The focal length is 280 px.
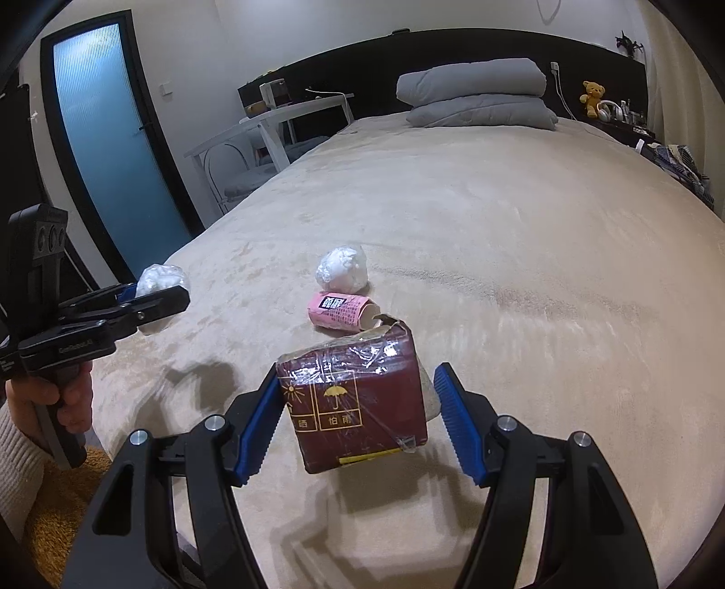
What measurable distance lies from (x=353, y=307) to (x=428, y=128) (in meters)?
1.082

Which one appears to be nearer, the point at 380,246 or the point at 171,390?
the point at 171,390

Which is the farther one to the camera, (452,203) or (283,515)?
(452,203)

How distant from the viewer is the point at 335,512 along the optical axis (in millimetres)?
145

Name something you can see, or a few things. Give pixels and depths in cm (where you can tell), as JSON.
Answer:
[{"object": "black label", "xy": [330, 303], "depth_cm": 24.5}, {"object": "beige plush blanket", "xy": [522, 254], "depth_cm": 26.3}, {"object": "frosted blue glass door", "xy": [113, 153]}]

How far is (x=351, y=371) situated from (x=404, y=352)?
0.073ft

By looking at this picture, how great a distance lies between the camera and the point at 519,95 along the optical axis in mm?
772

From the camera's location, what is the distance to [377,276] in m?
0.297

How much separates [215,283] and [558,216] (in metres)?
0.502

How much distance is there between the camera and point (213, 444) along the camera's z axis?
6.4 centimetres

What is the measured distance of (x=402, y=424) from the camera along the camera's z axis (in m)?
0.100

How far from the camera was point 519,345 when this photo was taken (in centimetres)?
19.2

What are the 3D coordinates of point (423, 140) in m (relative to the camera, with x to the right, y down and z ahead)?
(0.208, -0.520, 0.779)

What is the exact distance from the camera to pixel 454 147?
643mm

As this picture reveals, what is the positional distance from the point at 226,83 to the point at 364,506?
2.504 meters

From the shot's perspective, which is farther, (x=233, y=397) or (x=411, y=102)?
(x=411, y=102)

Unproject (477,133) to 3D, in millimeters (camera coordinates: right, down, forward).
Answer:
(401, -566, 756)

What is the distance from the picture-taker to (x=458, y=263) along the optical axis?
0.279 metres
